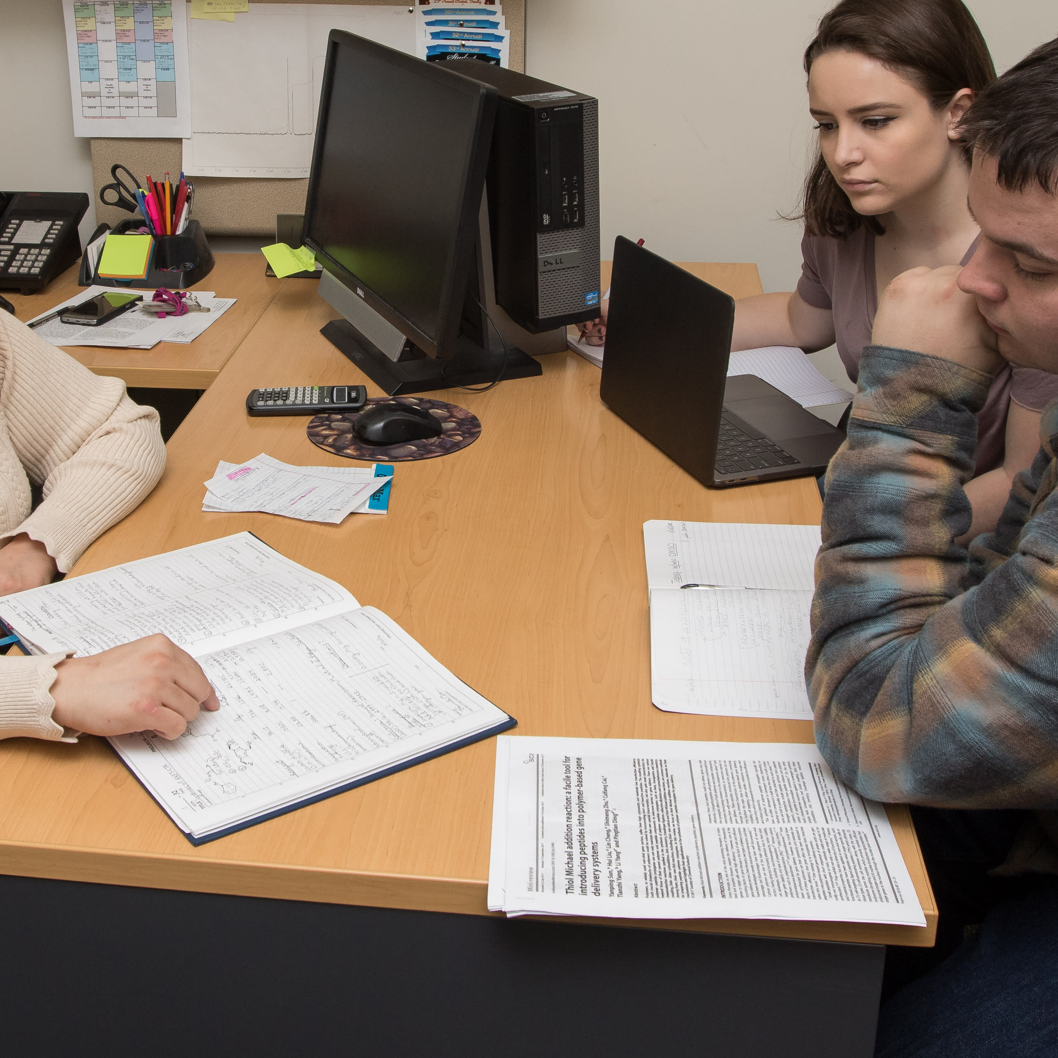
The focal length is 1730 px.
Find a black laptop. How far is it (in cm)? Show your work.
Pixel: (698, 381)
Endpoints: (614, 242), (786, 480)
Span in pixels = sqrt((786 - 614)^2 + (480 - 242)^2) = 294 px
True span: about 27.3 cm
Depth = focal length * true span / span in pixels = 1730 * 27.3 / 294 = 160.6 cm
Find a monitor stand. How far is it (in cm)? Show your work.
Pixel: (429, 369)
Endpoints: (322, 336), (542, 373)
Span in pixels = sqrt((542 - 322)^2 + (373 - 336)^2) = 223 px
True span: about 23.5 cm
Depth = focal length * true span / span in pixels = 1730 * 23.5 / 223 = 182.3 cm
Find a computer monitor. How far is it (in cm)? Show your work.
Pixel: (404, 219)
Endpoints: (367, 39), (433, 387)
Span in pixels = sqrt((433 - 367)^2 + (387 - 39)^2) = 354 px
True span: about 37.1 cm
Depth = focal length * true span / span in pixels = 1730 * 37.1 / 354 = 181.3 cm
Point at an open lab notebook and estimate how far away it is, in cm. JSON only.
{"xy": [263, 677], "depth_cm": 125.2}
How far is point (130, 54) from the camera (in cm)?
235.9
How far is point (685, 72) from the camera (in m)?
2.284
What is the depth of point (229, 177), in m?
2.404
